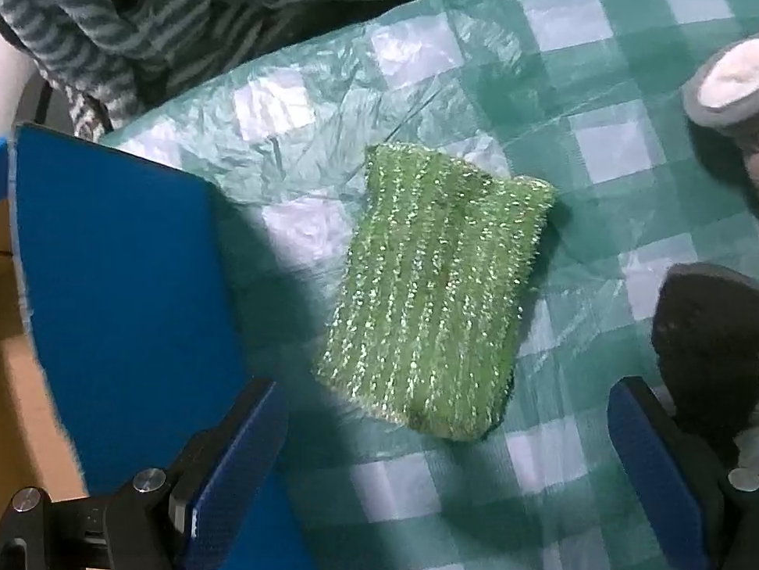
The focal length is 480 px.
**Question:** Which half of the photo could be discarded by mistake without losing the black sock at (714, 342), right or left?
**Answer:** left

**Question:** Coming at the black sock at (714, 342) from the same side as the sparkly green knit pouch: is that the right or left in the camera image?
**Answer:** left

